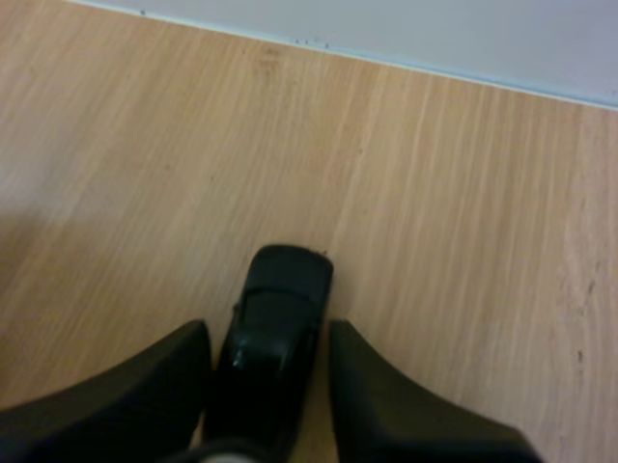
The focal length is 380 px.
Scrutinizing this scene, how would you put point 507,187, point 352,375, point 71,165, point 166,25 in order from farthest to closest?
point 166,25
point 71,165
point 507,187
point 352,375

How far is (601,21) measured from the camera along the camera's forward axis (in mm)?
119

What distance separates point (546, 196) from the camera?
13.5 cm

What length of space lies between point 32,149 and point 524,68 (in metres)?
0.210

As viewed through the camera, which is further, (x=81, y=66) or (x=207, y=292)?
(x=81, y=66)

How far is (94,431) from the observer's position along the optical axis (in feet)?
0.199

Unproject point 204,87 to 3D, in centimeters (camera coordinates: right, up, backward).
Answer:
(-4.8, 6.6, -16.7)

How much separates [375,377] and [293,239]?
7.2cm

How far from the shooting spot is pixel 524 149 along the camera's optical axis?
142 millimetres

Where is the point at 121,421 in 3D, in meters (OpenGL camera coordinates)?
(-0.035, -0.034, -0.068)

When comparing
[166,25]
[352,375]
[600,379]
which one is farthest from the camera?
[166,25]

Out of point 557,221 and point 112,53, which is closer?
point 557,221

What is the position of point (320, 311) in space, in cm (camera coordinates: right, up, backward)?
(0.3, -2.4, -11.7)

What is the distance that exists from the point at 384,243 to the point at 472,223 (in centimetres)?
3.3

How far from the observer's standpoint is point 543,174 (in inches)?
5.44

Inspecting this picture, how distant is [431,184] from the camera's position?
141 mm

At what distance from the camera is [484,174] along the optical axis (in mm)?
140

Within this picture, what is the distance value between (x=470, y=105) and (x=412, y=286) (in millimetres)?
79

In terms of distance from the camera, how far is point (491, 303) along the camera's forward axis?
12.6 cm

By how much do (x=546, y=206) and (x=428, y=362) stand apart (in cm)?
7.1

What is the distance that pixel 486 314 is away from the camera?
0.125m

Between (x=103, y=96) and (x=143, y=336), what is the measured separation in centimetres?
11.3

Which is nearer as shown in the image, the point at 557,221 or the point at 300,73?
the point at 557,221
